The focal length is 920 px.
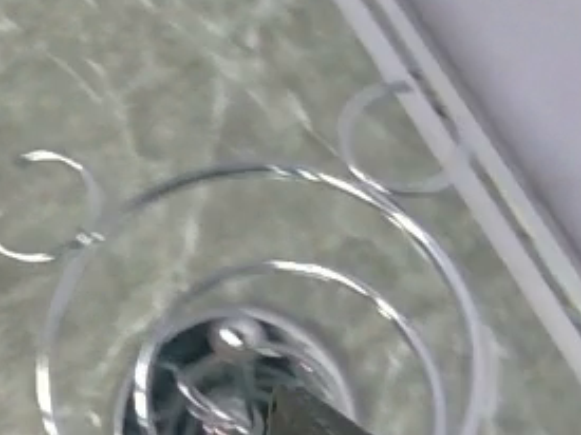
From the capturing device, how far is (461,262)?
584 mm

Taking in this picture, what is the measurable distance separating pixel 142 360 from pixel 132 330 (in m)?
0.021

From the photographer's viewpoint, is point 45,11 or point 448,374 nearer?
point 448,374

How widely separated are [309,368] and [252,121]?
0.544ft

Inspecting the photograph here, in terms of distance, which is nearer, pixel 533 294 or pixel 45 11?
pixel 533 294

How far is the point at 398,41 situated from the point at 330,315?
0.632 feet

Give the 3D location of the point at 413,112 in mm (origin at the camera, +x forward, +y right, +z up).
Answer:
(617, 73, 65)

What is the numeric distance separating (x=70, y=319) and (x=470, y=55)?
311mm

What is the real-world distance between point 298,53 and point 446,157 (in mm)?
117

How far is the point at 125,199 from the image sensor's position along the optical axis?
0.591 meters

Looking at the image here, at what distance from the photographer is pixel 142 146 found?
1.980 feet

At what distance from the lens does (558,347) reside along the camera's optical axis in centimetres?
57.1

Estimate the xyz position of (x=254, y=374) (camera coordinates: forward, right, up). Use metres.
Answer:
(0.554, -0.023, -0.094)

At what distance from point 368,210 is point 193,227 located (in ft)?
0.356

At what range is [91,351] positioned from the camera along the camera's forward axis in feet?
1.823

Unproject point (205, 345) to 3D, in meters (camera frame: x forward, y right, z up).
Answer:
(0.558, -0.052, -0.078)

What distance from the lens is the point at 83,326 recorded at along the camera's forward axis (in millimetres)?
561

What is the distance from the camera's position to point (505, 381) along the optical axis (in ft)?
1.841

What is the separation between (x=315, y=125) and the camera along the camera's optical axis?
0.612 meters

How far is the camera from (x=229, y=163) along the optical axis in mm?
601
